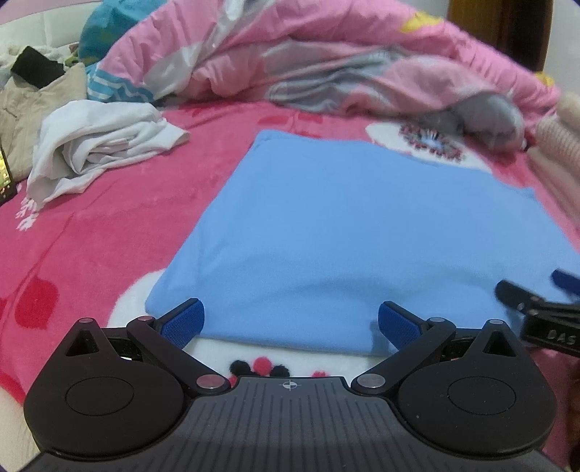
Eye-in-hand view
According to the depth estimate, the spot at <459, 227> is 22.8 centimetres from the camera.
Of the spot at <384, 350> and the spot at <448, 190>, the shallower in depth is the spot at <384, 350>.
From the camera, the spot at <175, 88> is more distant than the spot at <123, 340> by 31.9 centimetres.
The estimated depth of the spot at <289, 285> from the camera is 16.4 centimetres.
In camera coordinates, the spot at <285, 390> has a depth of 6.0 centimetres.
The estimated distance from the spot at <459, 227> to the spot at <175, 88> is 48.0 centimetres.
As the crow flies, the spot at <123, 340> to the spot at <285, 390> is 6.1 centimetres.
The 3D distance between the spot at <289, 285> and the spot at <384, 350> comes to 6.9 centimetres.
